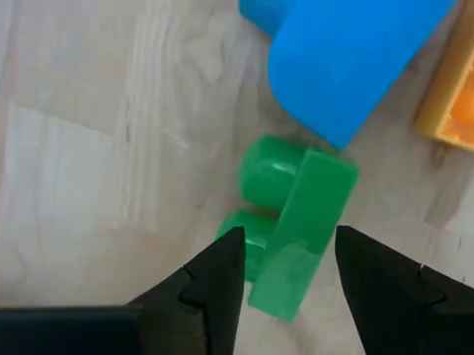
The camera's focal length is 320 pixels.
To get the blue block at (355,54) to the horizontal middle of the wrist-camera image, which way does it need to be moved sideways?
left
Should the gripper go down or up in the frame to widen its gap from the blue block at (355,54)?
down
